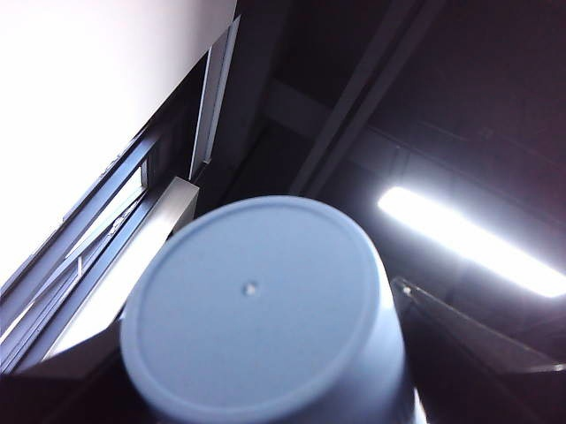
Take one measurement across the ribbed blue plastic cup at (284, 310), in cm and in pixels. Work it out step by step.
Actual span: about 5.7 cm
Opposite edges: (126, 310), (393, 310)
Span in pixels = 393 - 126 = 267 px
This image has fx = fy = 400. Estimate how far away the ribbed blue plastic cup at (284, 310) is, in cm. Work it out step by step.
Depth = focal length * actual span / span in pixels = 400 * 5.7 / 267 = 8.5 cm
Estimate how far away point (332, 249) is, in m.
0.09
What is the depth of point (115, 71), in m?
1.35
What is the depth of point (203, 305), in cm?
8.4
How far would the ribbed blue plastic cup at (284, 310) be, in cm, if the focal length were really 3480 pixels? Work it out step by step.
Depth = focal length * actual span / span in pixels = 3480 * 5.7 / 267 = 74.3 cm
